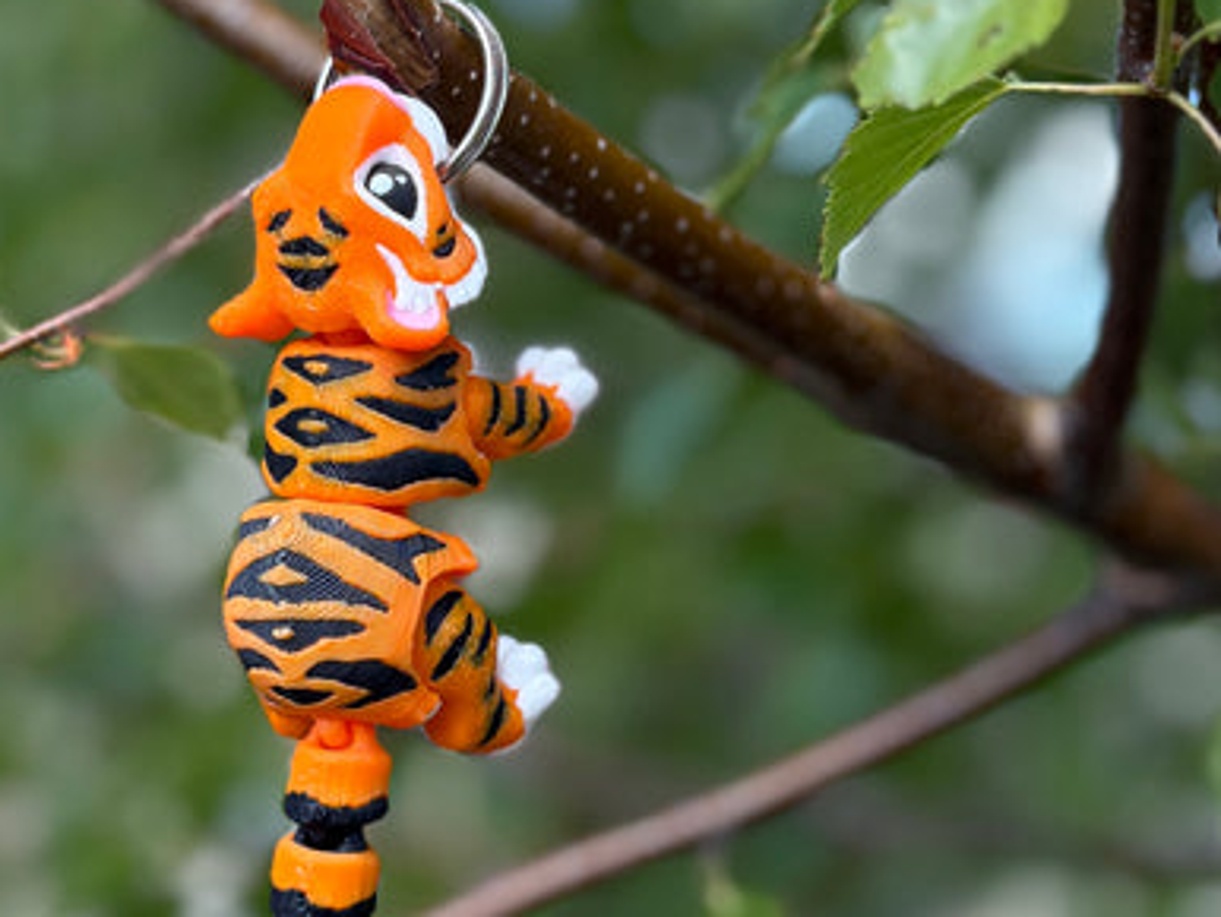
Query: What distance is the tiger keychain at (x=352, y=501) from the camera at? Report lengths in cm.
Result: Approximately 31.6 cm.
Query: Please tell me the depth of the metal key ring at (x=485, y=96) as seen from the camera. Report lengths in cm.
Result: 31.1 cm.
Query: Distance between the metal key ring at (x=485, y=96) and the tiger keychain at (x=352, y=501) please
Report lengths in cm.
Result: Approximately 4.8 cm.
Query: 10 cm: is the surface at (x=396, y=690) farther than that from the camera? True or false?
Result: true
